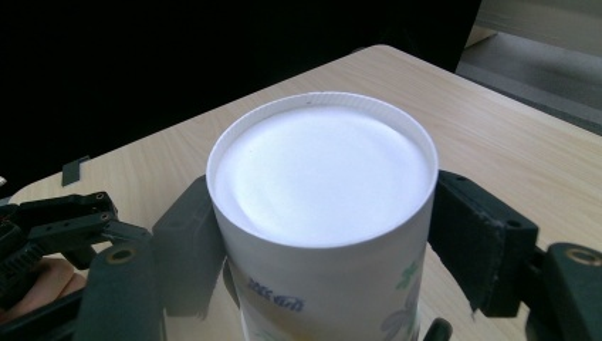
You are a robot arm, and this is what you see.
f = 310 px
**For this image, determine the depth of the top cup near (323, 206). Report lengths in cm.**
About 7.2 centimeters.

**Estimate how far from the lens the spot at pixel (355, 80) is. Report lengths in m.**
About 0.469 meters.

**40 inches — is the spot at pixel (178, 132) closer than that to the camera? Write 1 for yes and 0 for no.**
1

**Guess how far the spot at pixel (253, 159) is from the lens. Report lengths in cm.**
About 8.3 centimeters.

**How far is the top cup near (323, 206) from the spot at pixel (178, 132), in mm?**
About 408 millimeters.

